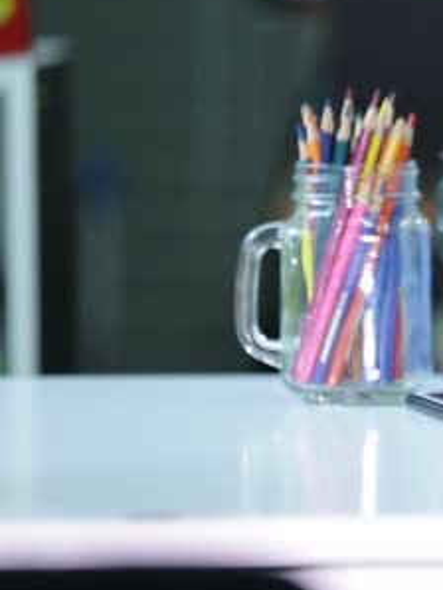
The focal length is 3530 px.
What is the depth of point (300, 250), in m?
2.010
